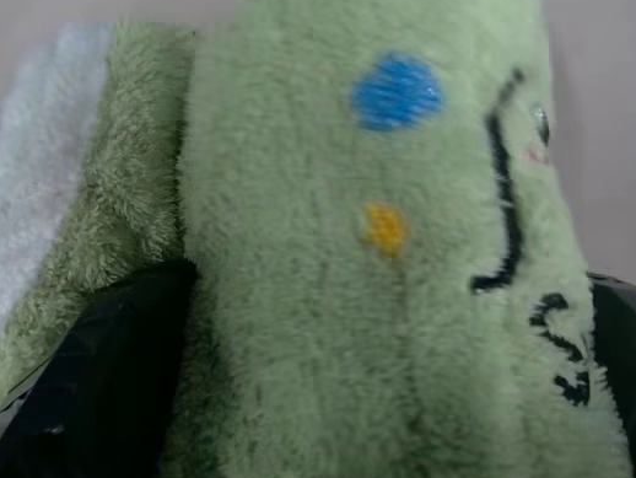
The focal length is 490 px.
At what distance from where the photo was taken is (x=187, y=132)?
9.2 centimetres

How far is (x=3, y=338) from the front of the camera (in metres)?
0.084

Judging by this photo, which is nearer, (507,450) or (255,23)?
(507,450)

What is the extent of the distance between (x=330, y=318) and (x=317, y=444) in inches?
0.66

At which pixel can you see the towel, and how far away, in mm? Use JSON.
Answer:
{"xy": [376, 191], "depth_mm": 71}

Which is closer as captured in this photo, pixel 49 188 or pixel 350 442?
pixel 350 442

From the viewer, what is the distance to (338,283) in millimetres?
70

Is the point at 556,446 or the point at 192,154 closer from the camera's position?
the point at 556,446

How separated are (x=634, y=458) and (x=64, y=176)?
108mm

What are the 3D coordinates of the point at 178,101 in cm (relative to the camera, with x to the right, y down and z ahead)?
(-2.8, -2.8, 9.8)

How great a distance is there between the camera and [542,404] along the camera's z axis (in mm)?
64

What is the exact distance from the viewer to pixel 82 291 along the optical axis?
8.6cm

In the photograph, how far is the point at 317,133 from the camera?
76mm

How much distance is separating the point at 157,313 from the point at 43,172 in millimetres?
47

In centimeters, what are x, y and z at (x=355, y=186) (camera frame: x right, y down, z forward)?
(0.6, -0.8, 7.2)

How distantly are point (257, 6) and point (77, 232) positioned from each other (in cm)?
5.3

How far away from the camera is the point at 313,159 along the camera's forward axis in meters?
0.076

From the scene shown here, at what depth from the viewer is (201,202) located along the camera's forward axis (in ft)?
0.281
